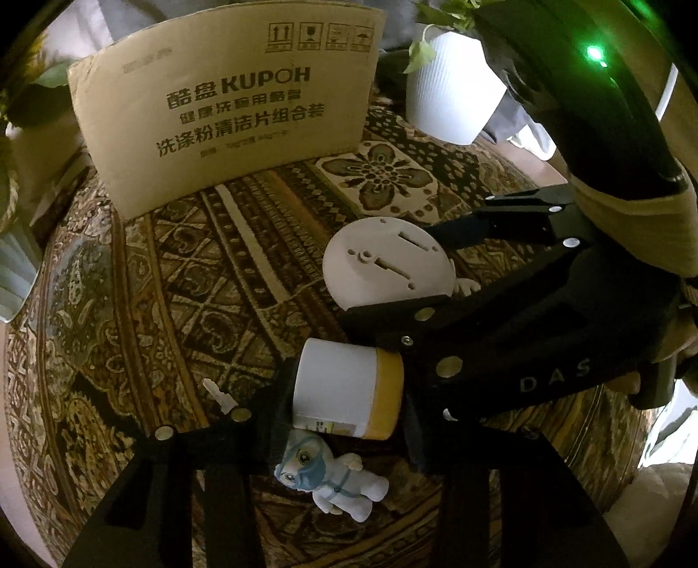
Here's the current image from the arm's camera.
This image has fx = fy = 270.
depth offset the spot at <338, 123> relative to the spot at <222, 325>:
64 mm
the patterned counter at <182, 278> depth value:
146 mm
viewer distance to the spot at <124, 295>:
133 mm
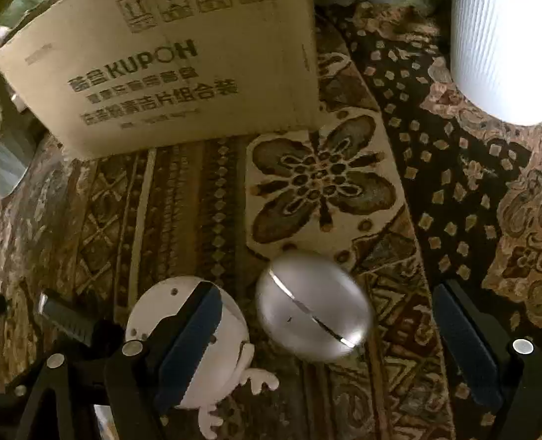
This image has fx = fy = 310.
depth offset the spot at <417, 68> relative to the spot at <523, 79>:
79 mm
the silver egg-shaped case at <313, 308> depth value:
135 mm
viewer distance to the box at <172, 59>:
151 mm
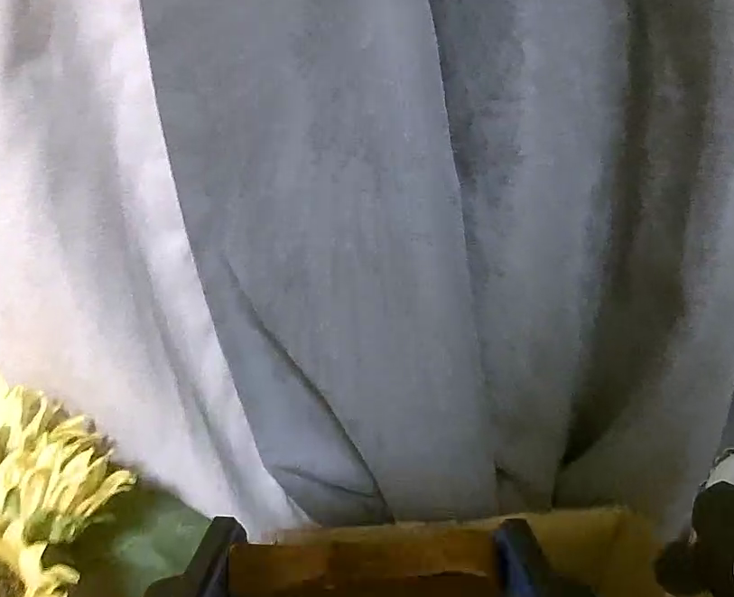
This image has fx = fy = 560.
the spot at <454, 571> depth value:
94 mm
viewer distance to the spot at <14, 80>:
201 mm
